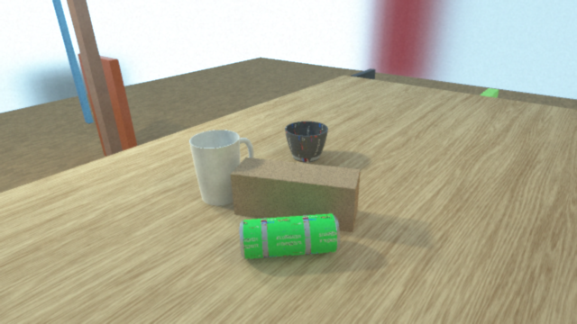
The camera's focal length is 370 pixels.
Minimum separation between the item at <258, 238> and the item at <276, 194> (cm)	1.8 cm
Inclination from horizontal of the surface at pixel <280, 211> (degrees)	90°
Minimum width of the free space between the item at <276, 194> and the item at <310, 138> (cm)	14.0 cm
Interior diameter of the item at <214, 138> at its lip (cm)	8.1 cm
